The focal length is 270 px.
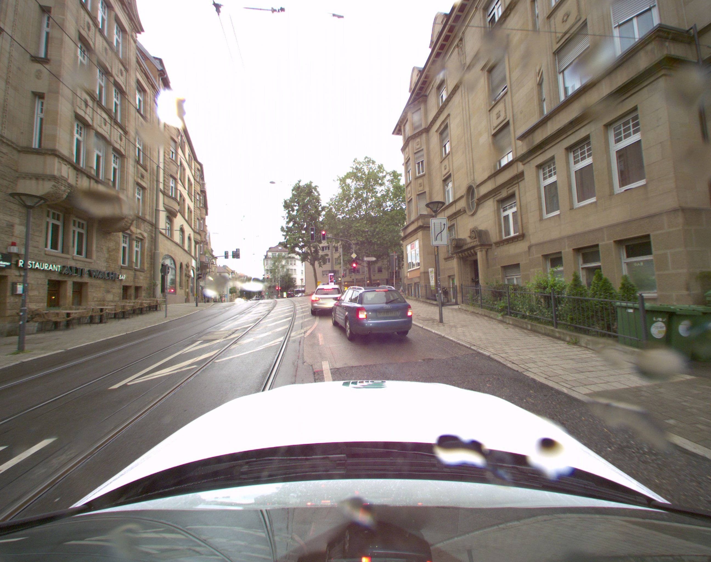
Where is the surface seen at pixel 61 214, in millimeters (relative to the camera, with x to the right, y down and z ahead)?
(-13238, -2816, 11760)

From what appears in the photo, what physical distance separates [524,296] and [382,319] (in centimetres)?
490

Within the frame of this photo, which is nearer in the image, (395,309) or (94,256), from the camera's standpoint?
(395,309)

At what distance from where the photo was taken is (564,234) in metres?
8.45

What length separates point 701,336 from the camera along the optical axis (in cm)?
510

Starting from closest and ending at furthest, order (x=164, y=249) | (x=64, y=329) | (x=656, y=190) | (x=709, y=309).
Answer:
(x=709, y=309), (x=656, y=190), (x=64, y=329), (x=164, y=249)

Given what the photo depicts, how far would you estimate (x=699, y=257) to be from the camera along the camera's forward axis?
581 centimetres

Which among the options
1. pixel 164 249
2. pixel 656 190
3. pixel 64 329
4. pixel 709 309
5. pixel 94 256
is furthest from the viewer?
pixel 164 249

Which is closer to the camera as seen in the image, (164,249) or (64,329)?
(64,329)

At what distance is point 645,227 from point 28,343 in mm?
16195

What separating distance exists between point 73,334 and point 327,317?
9.17m

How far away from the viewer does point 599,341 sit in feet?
17.5

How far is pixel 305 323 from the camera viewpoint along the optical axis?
10.5 metres

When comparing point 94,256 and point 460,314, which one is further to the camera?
point 94,256

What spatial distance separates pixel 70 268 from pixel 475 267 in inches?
780

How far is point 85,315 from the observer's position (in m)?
11.2

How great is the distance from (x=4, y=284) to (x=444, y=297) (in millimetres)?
19818

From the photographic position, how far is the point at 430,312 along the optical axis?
11920 millimetres

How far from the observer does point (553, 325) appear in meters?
6.84

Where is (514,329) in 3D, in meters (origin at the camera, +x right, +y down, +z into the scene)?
(4.46, 1.44, 7.72)

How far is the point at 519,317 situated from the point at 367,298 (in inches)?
190

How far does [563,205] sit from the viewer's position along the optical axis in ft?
27.9

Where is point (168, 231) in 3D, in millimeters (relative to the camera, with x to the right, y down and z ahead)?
(-17067, -4217, 23675)
